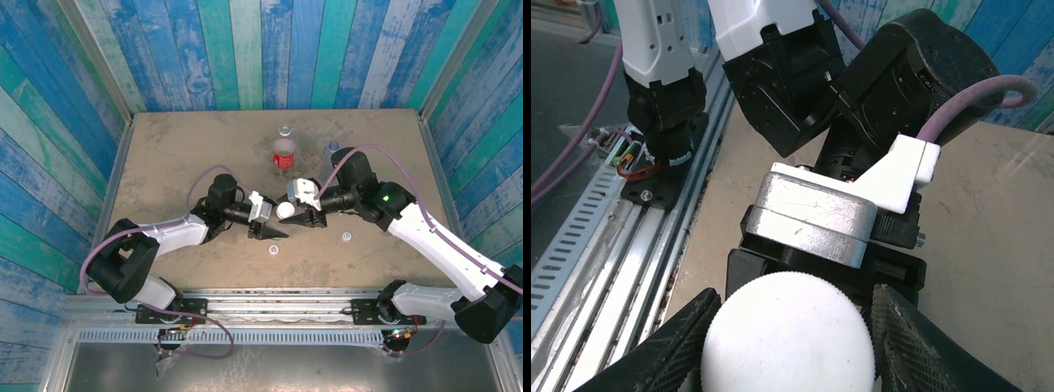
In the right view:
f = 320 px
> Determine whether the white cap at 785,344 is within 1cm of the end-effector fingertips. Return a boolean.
false
